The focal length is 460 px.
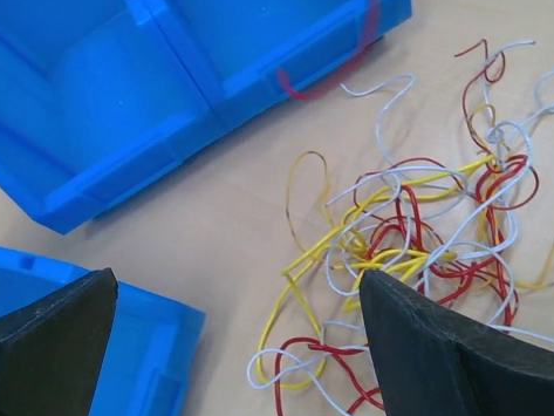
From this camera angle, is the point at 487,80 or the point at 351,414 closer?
the point at 351,414

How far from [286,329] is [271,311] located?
1.6cm

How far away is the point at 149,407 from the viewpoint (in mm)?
241

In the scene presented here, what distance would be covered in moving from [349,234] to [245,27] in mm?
214

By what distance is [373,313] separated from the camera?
138 mm

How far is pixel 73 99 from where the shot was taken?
0.43 m

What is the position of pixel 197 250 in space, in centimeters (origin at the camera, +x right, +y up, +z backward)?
(-5.8, -3.1, -33.1)

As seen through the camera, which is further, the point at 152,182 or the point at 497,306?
the point at 152,182

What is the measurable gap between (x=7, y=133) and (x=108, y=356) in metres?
0.18

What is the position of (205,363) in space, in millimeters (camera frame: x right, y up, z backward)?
(-47, -103, -295)

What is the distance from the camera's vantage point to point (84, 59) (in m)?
0.45

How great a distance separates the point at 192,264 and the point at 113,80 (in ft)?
0.69

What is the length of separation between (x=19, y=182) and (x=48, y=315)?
242mm

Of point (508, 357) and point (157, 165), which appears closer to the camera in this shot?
point (508, 357)

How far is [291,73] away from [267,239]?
11.6 cm

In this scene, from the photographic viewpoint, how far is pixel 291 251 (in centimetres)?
31.0

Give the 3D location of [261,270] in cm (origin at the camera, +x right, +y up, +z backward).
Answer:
(-1.1, -4.2, -31.1)

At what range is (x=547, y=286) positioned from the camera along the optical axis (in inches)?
10.10

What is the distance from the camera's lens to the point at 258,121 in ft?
1.19

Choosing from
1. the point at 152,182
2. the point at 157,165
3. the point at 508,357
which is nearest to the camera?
the point at 508,357

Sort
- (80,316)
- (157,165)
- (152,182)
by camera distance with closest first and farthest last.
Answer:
(80,316) < (157,165) < (152,182)

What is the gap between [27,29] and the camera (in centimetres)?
43.1

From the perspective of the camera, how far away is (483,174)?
29.1 centimetres
